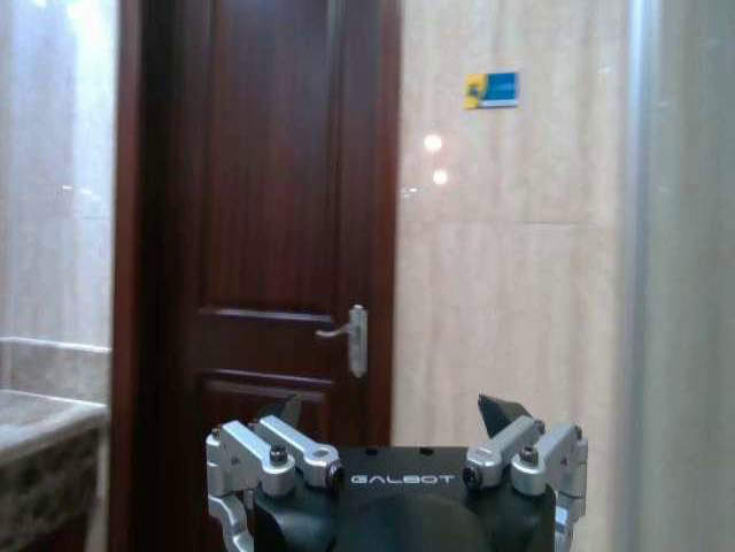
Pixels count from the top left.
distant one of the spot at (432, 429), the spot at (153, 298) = the spot at (153, 298)
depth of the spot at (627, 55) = 83.4 centimeters
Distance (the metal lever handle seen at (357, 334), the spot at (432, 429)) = 27.0 centimeters
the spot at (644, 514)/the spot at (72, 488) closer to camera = the spot at (644, 514)
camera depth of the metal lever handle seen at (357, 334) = 101.5 centimeters
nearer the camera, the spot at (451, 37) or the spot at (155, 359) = the spot at (451, 37)
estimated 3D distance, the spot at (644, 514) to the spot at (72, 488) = 138.3 centimeters
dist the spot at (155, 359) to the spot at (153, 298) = 13.7 centimeters
